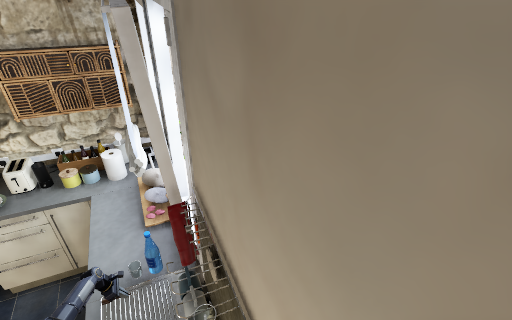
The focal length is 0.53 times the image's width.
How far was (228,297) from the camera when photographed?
3.346 feet

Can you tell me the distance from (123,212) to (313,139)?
2.101 metres

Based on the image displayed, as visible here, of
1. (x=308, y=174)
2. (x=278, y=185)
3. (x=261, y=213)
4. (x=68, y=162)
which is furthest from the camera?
(x=68, y=162)

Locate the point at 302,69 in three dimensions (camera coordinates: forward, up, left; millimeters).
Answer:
(307, 99, -51)

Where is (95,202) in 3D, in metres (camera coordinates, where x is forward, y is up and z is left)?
(2.168, -0.329, 1.241)

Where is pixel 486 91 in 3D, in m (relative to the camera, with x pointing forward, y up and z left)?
(0.153, 0.037, -0.125)

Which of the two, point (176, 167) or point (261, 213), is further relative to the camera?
point (176, 167)

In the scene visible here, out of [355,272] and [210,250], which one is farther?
[210,250]

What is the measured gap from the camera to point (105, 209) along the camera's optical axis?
2108mm

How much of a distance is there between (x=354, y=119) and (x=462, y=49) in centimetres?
9.9

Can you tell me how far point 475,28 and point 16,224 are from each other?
281.8 cm

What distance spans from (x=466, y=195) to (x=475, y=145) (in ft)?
0.106

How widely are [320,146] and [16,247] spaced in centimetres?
283.3

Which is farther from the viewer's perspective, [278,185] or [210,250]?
[210,250]

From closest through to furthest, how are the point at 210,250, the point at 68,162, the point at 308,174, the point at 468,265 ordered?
1. the point at 468,265
2. the point at 308,174
3. the point at 210,250
4. the point at 68,162

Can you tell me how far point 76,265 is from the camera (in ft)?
8.202

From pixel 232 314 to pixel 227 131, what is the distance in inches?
29.14

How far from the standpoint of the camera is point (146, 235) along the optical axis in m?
1.520

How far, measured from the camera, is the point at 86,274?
1.221 m

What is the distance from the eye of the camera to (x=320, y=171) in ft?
1.037

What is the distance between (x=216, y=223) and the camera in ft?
3.174

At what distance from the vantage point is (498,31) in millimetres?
142

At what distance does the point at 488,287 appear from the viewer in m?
0.173
